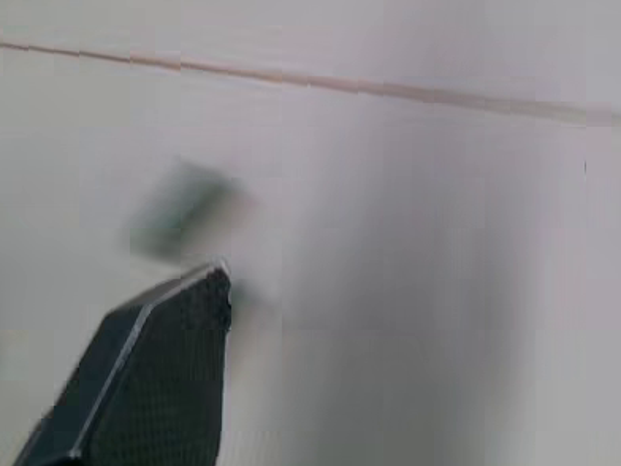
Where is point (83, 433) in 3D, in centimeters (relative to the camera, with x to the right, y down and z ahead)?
(-2.3, 2.0, 6.6)

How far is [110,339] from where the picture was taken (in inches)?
3.09

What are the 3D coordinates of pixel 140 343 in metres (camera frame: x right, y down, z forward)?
(-0.020, 0.013, 0.078)

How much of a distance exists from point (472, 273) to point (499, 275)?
0.037ft

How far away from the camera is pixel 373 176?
11.49 inches

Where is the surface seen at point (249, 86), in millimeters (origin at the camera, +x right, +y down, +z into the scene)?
(-31, -76, 325)

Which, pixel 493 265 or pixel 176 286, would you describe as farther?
pixel 493 265

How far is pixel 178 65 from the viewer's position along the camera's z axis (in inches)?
13.36

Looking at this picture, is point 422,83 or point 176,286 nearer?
point 176,286

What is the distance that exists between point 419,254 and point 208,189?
0.337ft

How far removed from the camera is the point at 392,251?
0.895ft

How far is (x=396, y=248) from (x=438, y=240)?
0.061ft

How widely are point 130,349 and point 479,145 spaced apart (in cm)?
24.5

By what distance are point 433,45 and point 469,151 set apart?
0.07 meters

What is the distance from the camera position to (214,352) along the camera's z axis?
0.10m

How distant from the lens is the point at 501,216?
27.2 centimetres

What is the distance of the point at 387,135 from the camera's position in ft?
0.99

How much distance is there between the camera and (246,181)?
0.30m

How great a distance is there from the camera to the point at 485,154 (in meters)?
0.29

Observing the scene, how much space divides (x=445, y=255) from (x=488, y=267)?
1.9 centimetres
